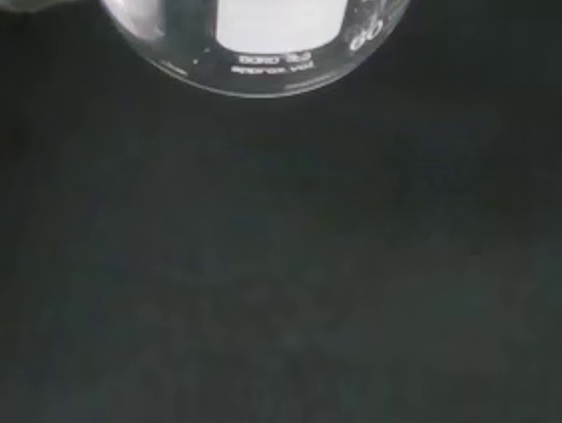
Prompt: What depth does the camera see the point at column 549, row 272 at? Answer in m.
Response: 0.287 meters

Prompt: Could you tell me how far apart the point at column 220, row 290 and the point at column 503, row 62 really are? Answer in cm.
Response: 9.2 centimeters

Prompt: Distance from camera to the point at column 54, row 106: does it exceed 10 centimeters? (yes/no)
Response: Yes

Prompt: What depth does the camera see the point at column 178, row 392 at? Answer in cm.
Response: 26.7 centimeters

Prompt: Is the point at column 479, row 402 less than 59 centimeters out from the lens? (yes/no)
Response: Yes

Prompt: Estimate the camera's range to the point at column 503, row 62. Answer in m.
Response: 0.303 meters

